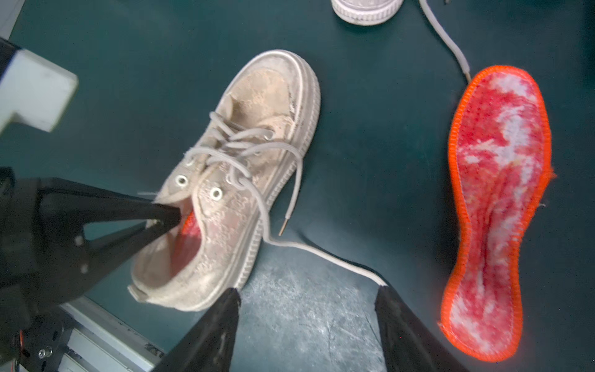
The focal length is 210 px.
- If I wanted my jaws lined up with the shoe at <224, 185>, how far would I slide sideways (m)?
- 0.069 m to the left.
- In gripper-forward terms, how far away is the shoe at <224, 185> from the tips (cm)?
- 9.4 cm.
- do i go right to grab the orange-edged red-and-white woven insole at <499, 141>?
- Yes.
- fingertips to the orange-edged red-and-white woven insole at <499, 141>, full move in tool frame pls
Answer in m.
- 0.173 m to the right, 0.036 m up and 0.122 m forward.
